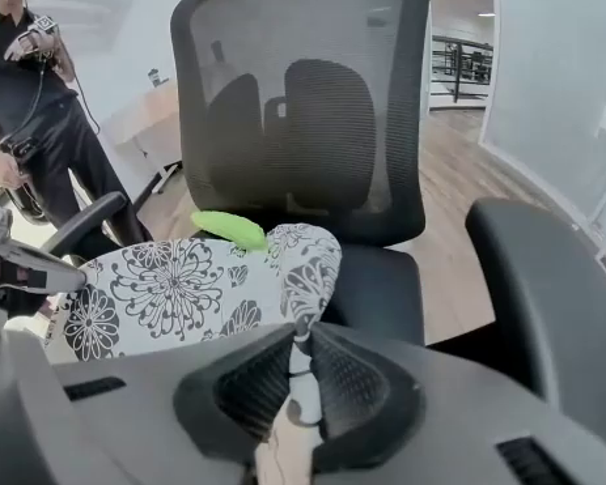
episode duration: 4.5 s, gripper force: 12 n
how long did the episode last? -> the episode lasted 4.5 s.
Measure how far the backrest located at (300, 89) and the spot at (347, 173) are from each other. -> Straight line: 5.8 inches.
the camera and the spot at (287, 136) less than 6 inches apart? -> No
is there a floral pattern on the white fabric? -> yes, the white fabric has a dark floral pattern on it.
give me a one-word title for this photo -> workspace
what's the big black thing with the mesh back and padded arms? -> it's an office chair.
